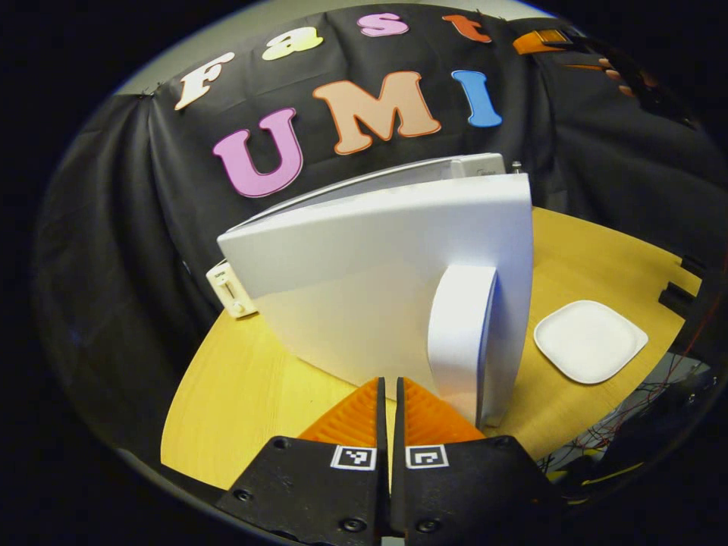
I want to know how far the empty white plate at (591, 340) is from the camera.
Around 183 mm.
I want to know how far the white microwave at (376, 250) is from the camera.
Around 119 mm.
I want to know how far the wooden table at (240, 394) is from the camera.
Around 295 mm.
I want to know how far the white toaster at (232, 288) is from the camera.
Around 514 mm.
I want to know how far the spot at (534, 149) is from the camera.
Around 634 mm.
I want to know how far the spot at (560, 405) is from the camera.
Around 139 mm.
